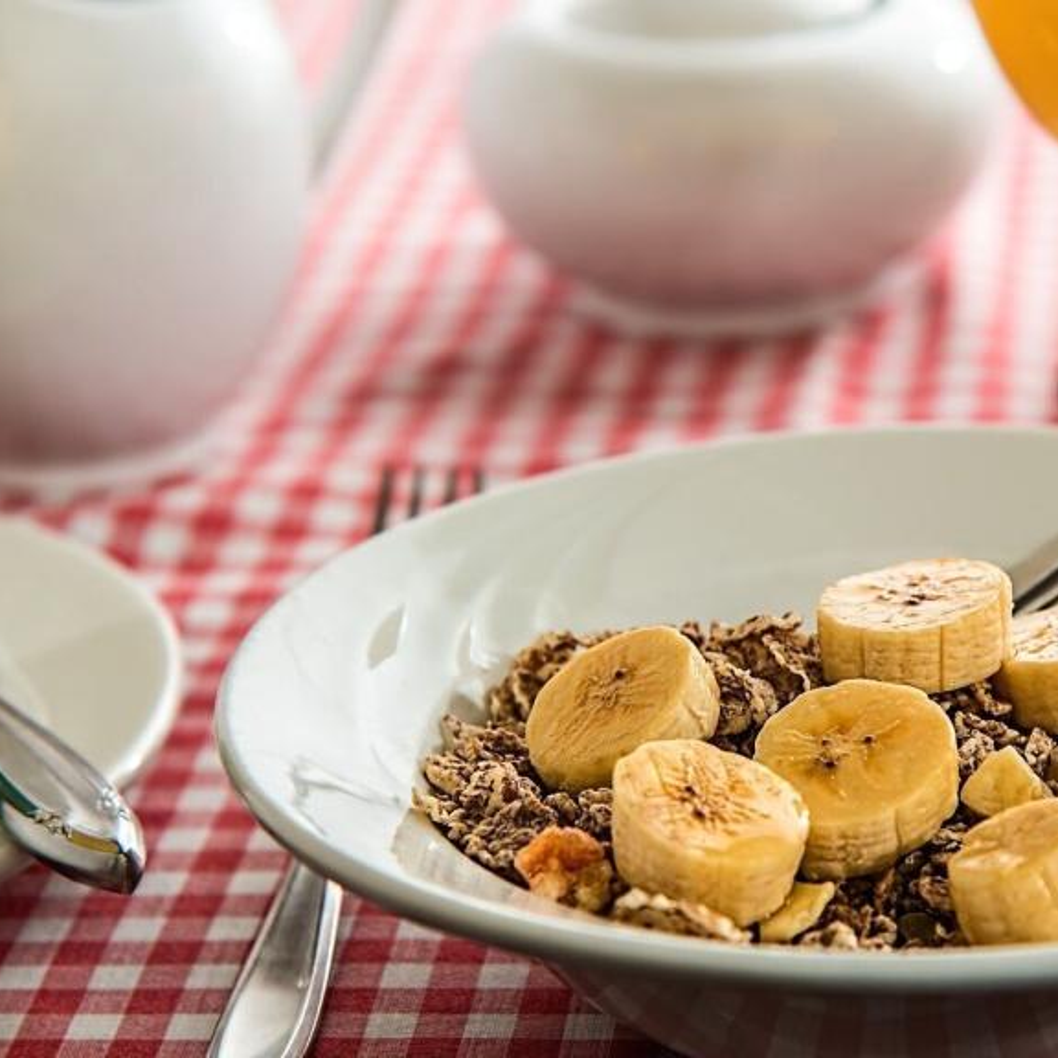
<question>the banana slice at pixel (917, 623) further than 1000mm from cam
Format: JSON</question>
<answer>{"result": false}</answer>
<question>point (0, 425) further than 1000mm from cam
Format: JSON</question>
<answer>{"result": false}</answer>
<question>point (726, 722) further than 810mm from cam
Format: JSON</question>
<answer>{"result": false}</answer>
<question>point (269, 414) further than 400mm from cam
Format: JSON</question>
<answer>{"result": true}</answer>
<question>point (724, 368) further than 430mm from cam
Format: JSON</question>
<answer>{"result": true}</answer>
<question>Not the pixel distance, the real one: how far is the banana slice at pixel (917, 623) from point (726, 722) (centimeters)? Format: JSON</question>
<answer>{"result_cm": 3.2}</answer>
